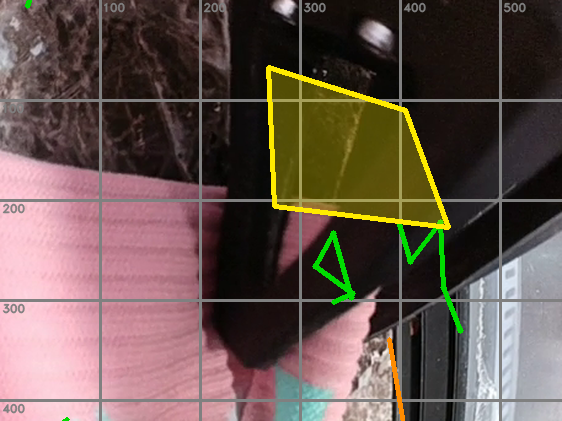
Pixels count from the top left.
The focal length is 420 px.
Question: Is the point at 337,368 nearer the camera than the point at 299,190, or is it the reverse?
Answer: point at 337,368

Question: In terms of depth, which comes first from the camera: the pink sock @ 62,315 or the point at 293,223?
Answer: pink sock @ 62,315

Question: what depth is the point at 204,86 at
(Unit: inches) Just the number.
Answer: 3.7

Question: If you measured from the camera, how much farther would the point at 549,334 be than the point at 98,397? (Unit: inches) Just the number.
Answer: 8.0

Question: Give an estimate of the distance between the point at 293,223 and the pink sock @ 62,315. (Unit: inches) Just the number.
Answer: 1.8

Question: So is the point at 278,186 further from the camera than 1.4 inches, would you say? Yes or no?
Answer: Yes.

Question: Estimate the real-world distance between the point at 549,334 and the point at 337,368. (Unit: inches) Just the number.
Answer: 10.8

